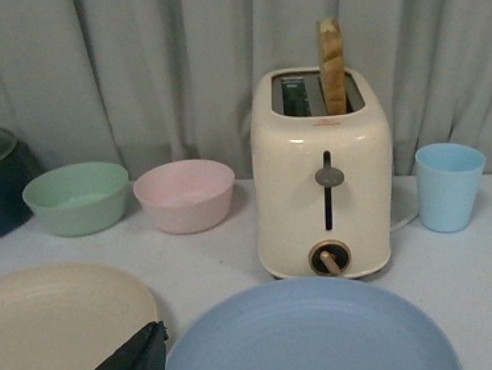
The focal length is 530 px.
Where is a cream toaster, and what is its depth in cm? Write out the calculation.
Position in the image: (322, 167)
Edge pixels: (253, 172), (391, 172)
Size in pixels = 391 - 253 = 138 px
Actual size ~ 12.6 cm
Distance from the camera = focal length * actual size / size in pixels = 530 * 12.6 / 138 = 48.4 cm
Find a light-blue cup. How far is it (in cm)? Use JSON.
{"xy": [445, 201], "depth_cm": 59.3}
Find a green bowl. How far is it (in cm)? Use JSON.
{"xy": [96, 184], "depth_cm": 68.8}
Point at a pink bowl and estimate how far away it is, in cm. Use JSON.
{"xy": [178, 181], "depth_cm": 68.4}
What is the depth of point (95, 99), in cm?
65.9
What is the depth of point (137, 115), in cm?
67.5
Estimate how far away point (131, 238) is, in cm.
61.9
